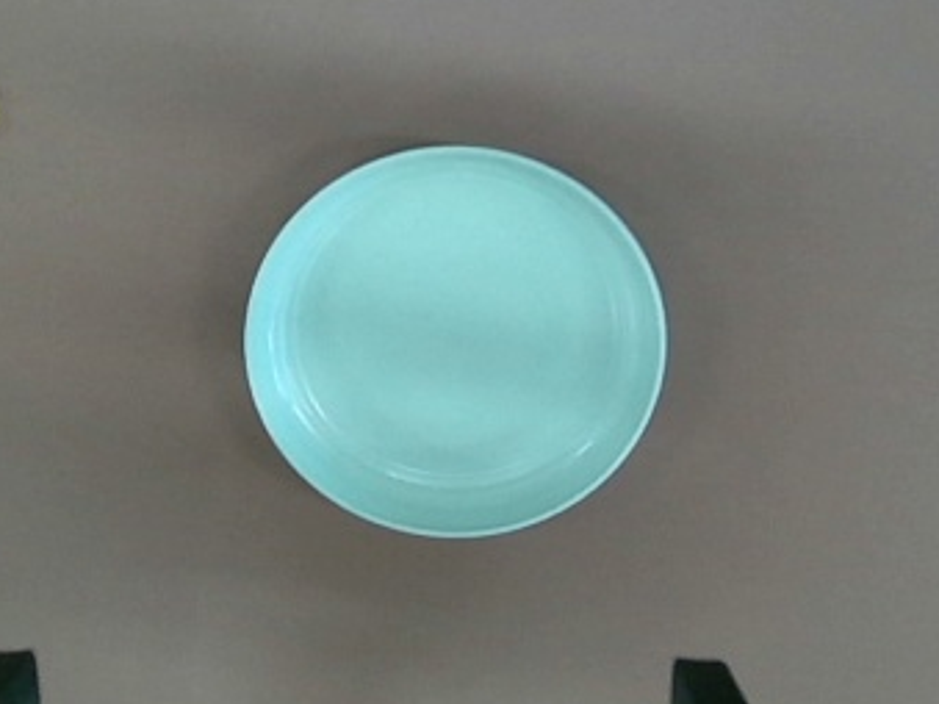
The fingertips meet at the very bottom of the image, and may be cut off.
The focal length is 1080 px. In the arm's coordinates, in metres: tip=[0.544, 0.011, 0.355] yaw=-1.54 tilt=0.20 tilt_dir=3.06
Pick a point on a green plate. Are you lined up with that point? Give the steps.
Green plate: pixel (458, 342)
Where the gripper would land: (421, 192)
Gap right in the picture ≈ 0.017 m
Gap up in the picture ≈ -0.076 m
Picture right, in the arm's axes = (cos(yaw), sin(yaw)) = (cos(-1.54), sin(-1.54)) = (0.031, -1.000)
Picture up, in the arm's axes = (-sin(yaw), cos(yaw)) = (1.000, 0.031)
Move = gap right × picture right + gap up × picture up = 0.017 × (0.031, -1.000) + (-0.076) × (1.000, 0.031) = (-0.075, -0.019) m
Target = tip + move = (0.544, 0.011) + (-0.075, -0.019) = (0.469, -0.008) m
Length of the move = √((-0.075)² + (-0.019)²) = 0.077 m
Lined up (within 0.02 m)? 0.077 ≥ 0.02, so no
